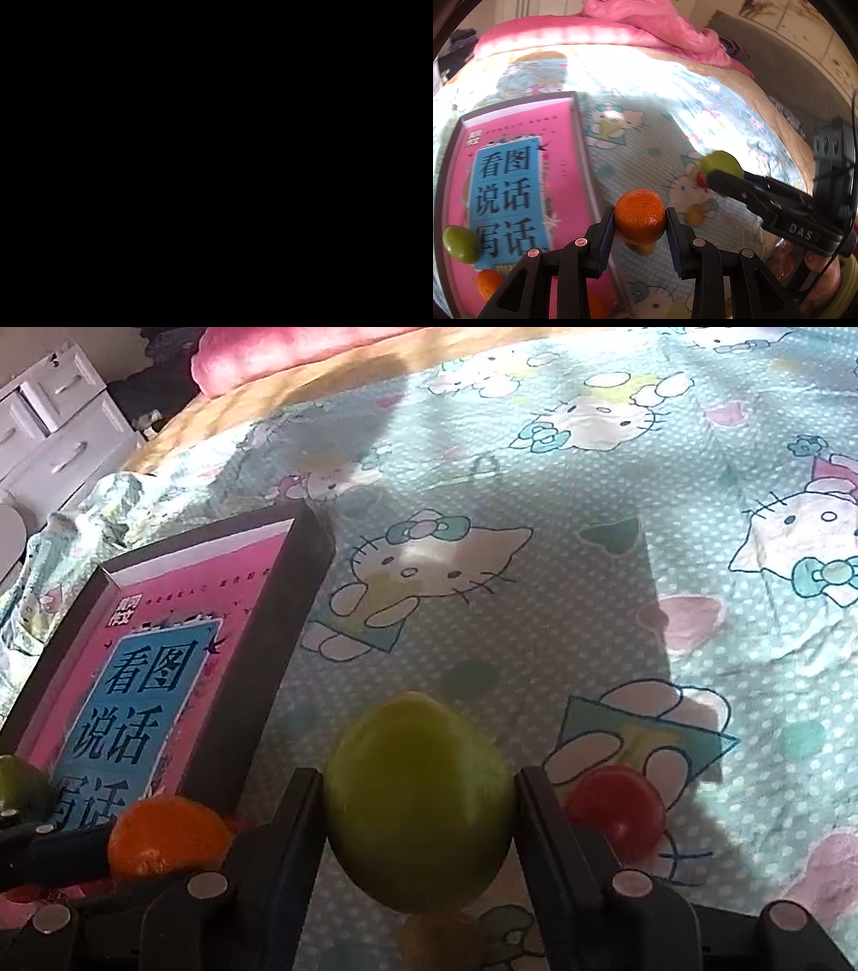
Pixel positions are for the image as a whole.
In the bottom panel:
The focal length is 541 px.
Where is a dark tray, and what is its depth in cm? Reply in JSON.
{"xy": [288, 608], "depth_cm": 28.0}
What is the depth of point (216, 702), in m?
0.223
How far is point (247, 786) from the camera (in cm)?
23.2
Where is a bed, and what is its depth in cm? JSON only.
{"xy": [736, 591], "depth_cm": 19.6}
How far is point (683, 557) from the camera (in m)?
0.220
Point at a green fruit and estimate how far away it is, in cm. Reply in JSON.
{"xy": [420, 801], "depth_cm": 9.8}
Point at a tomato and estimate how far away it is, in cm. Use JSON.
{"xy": [618, 810], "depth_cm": 14.7}
